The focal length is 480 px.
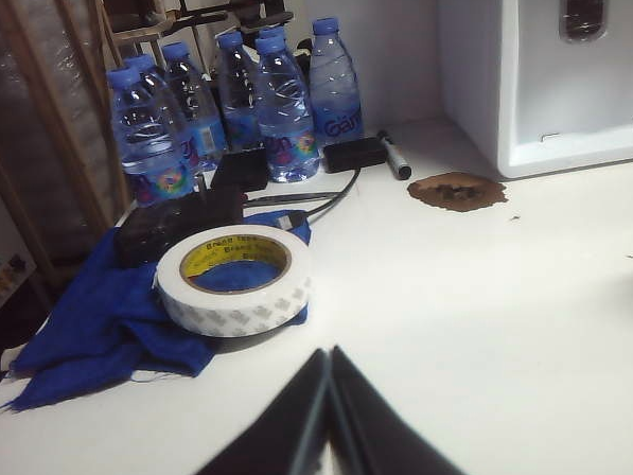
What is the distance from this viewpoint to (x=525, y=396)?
0.28 m

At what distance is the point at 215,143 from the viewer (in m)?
0.67

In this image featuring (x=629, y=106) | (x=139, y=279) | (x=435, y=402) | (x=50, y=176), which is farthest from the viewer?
(x=50, y=176)

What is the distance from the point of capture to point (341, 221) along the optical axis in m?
0.49

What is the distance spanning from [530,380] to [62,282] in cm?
187.7

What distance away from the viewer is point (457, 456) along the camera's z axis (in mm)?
259

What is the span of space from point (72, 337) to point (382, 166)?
1.246 ft

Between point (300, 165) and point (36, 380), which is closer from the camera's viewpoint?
point (36, 380)

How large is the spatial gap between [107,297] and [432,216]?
30.2cm

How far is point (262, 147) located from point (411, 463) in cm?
62.1

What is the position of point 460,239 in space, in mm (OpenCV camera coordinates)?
(129, 1, 427)

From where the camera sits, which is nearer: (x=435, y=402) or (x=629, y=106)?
(x=435, y=402)

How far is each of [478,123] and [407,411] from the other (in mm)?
372

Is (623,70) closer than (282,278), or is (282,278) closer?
(282,278)

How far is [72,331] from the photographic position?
1.258ft

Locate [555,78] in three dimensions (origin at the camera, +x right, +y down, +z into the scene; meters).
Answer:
(0.239, -0.159, 0.482)

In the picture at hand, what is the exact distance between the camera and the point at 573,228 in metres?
0.41

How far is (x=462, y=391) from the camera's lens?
292 mm

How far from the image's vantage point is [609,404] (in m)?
0.27

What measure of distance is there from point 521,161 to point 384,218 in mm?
156

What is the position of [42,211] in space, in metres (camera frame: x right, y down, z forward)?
(-1.043, -0.099, 1.869)

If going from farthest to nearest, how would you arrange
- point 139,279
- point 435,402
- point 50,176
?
point 50,176 > point 139,279 > point 435,402

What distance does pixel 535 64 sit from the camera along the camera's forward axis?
0.47 metres
